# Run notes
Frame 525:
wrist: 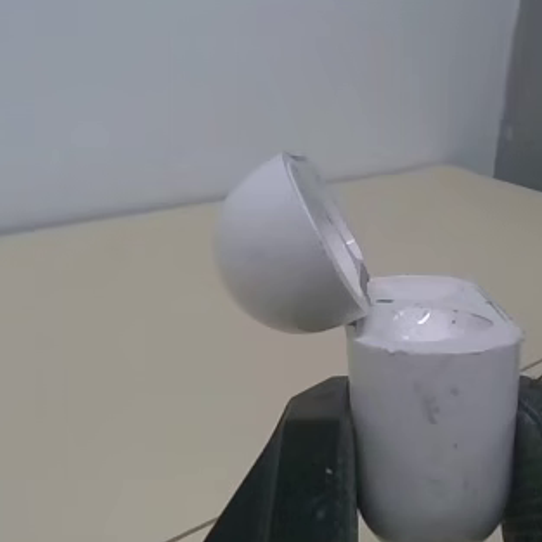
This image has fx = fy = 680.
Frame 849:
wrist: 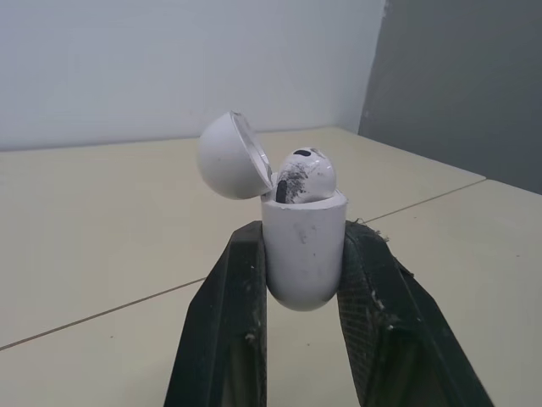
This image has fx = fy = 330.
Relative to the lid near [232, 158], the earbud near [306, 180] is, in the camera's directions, 16 millimetres right, 4 millimetres down and 5 millimetres forward.
